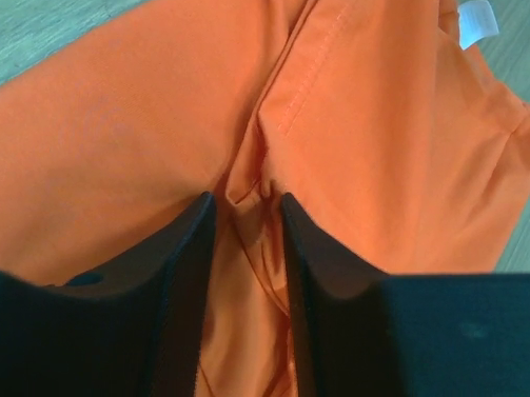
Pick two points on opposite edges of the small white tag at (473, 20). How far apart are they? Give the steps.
True size: about 2.3 cm
Edge pixels: (467, 1), (480, 38)
Apparent size = sqrt((480 - 467)^2 + (38 - 1)^2) = 39 px
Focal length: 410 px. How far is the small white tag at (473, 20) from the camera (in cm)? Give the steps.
Distance from the camera = focal length * true size / apparent size = 410 * 2.3 / 39 = 24.2 cm
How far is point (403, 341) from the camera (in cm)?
3.0
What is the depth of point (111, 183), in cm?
13.3
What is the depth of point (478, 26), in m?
0.24
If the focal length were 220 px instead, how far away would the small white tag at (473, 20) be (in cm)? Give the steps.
Distance from the camera = focal length * true size / apparent size = 220 * 2.3 / 39 = 13.0 cm
